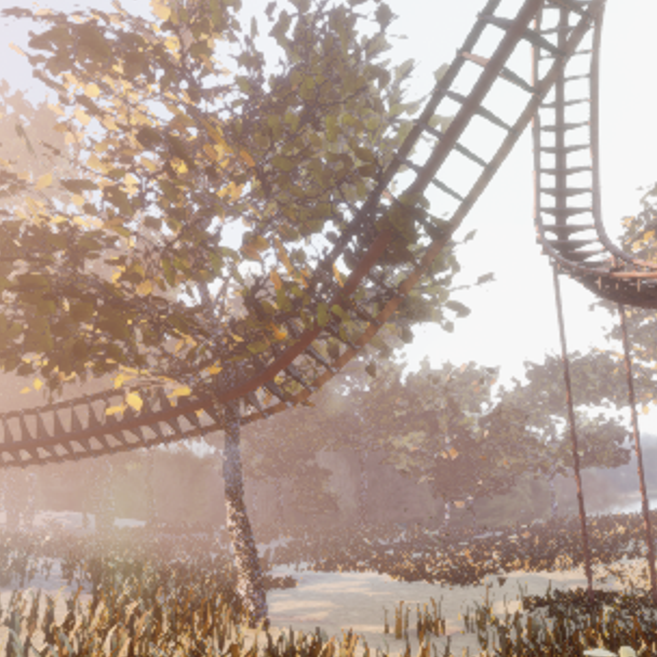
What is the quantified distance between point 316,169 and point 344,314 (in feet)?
17.1

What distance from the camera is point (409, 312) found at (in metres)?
19.9

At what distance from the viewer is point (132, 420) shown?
74.8ft

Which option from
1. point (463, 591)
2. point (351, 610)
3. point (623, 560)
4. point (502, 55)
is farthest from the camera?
point (623, 560)

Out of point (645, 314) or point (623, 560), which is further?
point (645, 314)

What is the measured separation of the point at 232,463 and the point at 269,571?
2217 centimetres

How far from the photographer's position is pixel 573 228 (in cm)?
2721

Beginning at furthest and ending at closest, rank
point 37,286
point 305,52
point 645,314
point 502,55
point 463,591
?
point 645,314 → point 463,591 → point 305,52 → point 502,55 → point 37,286

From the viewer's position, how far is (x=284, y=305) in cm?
1705

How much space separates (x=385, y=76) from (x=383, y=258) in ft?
18.8

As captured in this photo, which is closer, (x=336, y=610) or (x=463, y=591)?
(x=336, y=610)

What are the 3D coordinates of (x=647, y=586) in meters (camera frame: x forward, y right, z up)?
(29.03, 13.53, -11.16)

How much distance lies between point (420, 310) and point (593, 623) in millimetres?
9932

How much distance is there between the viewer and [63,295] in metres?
15.7

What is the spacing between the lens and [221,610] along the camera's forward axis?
17.3 m

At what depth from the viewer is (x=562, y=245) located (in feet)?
87.9

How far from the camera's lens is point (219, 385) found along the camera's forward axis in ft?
68.6

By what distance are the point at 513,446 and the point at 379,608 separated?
5363cm

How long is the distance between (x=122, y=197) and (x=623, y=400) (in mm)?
67307

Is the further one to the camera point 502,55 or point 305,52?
point 305,52

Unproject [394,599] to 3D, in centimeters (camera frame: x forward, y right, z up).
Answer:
(2639, 258, -1087)

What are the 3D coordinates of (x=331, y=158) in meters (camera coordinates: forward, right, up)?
(19.87, 0.01, 4.47)

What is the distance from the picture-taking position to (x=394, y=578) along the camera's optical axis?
32.2 meters
